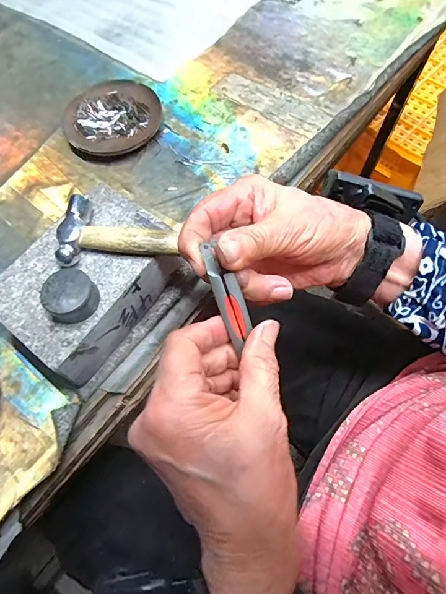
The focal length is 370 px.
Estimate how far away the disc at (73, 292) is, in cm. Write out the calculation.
Opposite edges: (39, 296), (100, 296)
True size across the line of sight: about 4.6 cm
Size in pixels = 100 - 39 = 61 px
Distance from the camera = focal length * true size / size in pixels = 370 * 4.6 / 61 = 27.9 cm
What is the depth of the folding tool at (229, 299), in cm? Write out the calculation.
Opposite edges: (203, 243), (240, 355)
True size across the line of sight: about 6.7 cm
Size in pixels = sqrt((240 - 203)^2 + (355 - 243)^2) = 118 px
Distance from the camera = focal length * true size / size in pixels = 370 * 6.7 / 118 = 21.0 cm
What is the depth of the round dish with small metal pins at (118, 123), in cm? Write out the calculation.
Opposite edges: (62, 118), (162, 118)
True size across the line of sight: about 12.0 cm
Size in pixels = 162 - 62 = 100 px
Distance from the camera = focal length * true size / size in pixels = 370 * 12.0 / 100 = 44.4 cm
